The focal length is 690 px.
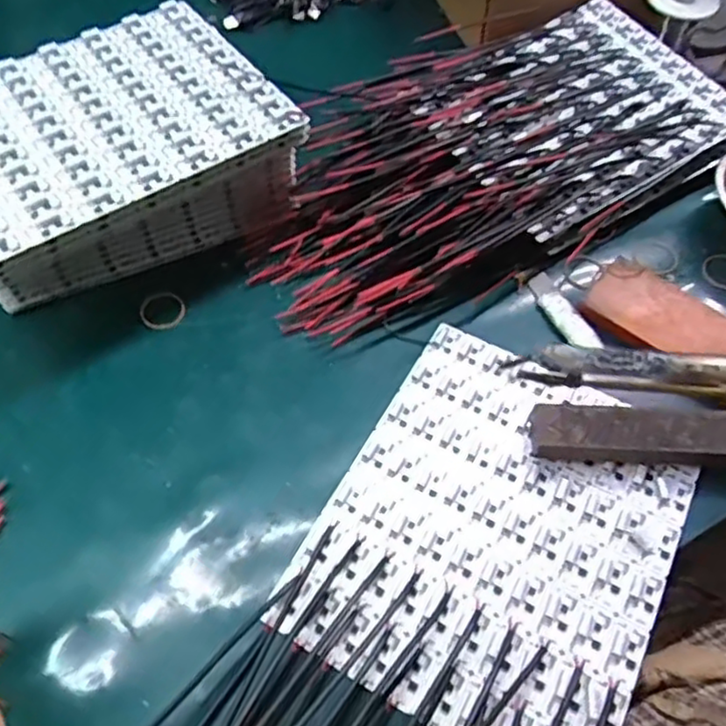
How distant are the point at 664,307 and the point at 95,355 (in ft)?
1.38

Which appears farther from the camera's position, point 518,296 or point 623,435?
point 518,296

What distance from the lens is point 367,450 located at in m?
0.46

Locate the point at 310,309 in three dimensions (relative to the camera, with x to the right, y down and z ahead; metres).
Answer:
(-0.040, -0.041, 0.519)

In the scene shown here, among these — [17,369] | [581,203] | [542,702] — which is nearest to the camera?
[542,702]

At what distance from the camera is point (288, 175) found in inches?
21.41

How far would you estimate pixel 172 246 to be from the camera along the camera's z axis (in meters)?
0.55

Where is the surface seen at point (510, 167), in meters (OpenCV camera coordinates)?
(0.119, -0.159, 0.555)

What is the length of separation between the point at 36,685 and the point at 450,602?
235 millimetres

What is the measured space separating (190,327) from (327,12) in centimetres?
43.2

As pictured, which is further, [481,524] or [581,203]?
[581,203]

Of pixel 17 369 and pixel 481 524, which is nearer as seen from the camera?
pixel 481 524

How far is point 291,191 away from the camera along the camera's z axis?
54.6 centimetres

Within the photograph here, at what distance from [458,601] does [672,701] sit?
0.519 ft

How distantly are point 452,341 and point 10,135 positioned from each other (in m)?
0.35

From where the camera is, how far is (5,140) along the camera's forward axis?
1.541 feet

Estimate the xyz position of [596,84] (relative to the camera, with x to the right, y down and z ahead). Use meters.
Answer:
(0.205, -0.245, 0.599)

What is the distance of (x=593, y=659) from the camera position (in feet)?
1.29

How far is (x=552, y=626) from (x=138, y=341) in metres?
0.34

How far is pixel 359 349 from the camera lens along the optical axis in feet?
1.66

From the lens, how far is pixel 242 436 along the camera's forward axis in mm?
461

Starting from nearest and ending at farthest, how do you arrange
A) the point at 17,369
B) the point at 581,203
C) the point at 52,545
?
the point at 52,545 < the point at 17,369 < the point at 581,203

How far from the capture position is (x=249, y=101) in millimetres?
497
